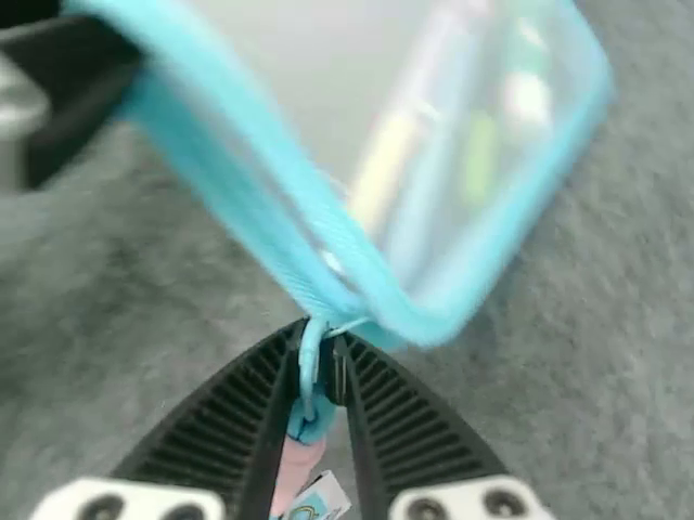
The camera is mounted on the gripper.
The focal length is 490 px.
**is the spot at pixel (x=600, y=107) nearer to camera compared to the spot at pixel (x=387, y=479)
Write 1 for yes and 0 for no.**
0

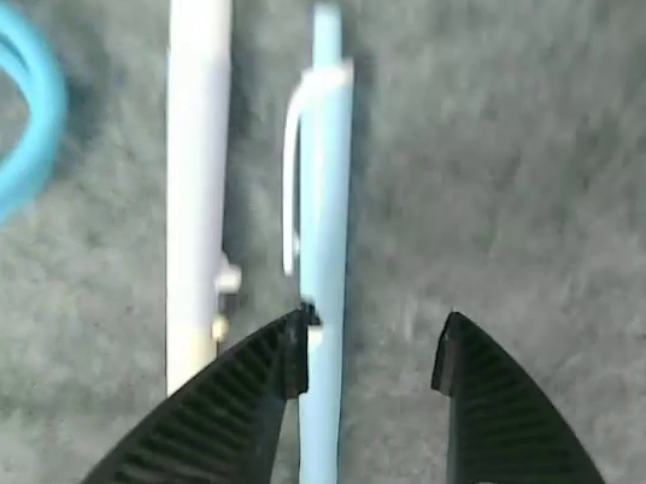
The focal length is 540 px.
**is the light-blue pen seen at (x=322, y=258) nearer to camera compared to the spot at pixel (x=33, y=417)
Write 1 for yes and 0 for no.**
1

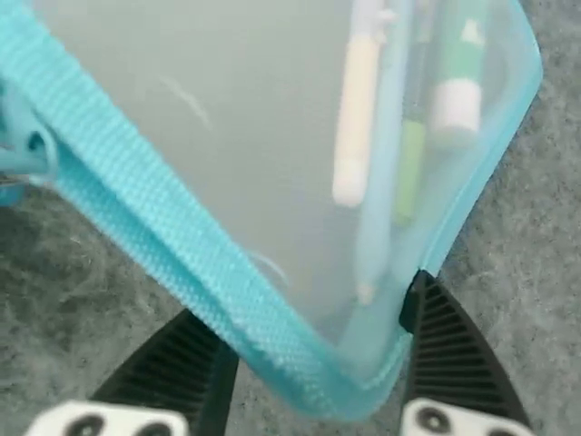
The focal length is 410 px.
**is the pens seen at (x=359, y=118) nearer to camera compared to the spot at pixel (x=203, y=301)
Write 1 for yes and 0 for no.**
0

